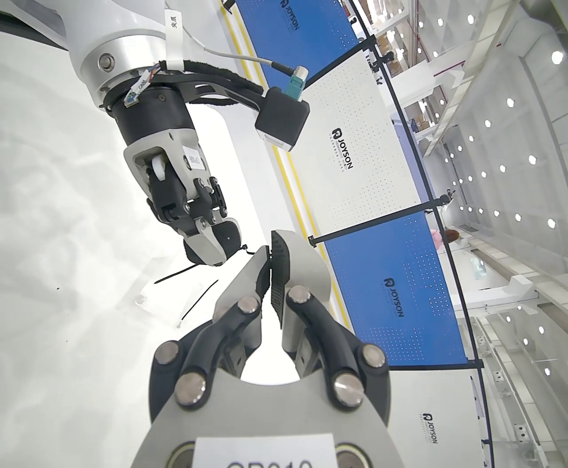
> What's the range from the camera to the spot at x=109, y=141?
About 0.32 meters.
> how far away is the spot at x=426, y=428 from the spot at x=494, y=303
About 4.01 meters.
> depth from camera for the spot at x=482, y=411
About 1.74 meters.
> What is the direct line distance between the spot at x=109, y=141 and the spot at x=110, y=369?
About 0.32 meters.
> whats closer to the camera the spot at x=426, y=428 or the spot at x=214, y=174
The spot at x=214, y=174.
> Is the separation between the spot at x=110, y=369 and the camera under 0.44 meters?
Yep.
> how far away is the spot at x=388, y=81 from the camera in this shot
About 1.53 meters.
